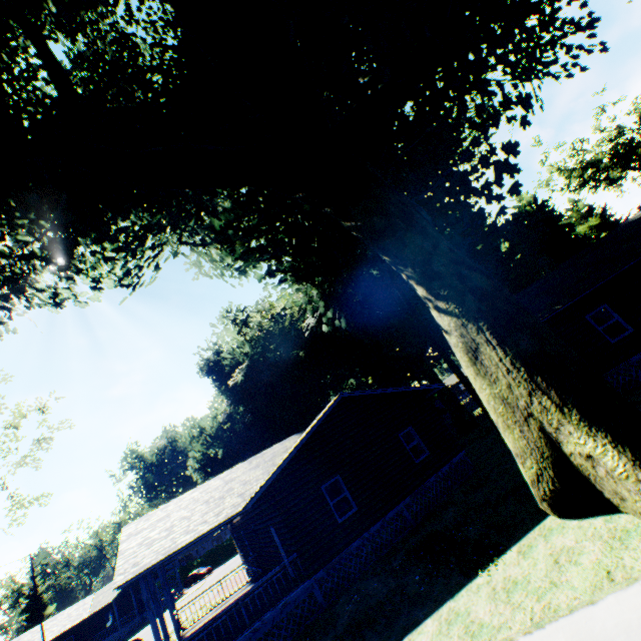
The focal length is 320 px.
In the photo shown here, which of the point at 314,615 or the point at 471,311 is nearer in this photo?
the point at 471,311

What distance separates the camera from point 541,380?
8055mm

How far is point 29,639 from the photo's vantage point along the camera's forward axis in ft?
124

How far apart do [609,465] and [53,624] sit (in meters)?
62.8

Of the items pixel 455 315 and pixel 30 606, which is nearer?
pixel 455 315

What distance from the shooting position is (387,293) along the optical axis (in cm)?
2681

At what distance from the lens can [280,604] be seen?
37.6 ft

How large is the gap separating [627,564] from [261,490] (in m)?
10.9

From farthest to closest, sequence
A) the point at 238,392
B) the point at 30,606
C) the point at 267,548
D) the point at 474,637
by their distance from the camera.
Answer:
the point at 30,606 > the point at 238,392 > the point at 267,548 > the point at 474,637

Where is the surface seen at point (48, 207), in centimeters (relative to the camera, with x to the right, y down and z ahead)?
(-1339, -555, 1578)

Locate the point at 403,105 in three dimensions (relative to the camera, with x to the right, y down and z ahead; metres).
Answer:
(3.13, -8.13, 12.13)

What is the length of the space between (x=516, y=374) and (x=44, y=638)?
149 feet

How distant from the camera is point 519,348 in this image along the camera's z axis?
852cm

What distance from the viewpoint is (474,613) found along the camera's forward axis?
6.98m

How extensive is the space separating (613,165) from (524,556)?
216 ft

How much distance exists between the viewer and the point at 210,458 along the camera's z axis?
32344mm

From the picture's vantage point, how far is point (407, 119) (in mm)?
17453

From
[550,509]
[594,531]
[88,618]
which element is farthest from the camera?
[88,618]

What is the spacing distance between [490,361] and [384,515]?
932 centimetres

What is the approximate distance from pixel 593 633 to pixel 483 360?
230 inches

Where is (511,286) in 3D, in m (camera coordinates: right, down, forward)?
(21.71, -3.82, 36.47)

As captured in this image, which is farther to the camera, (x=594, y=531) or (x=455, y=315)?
(x=455, y=315)

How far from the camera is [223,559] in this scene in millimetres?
58125
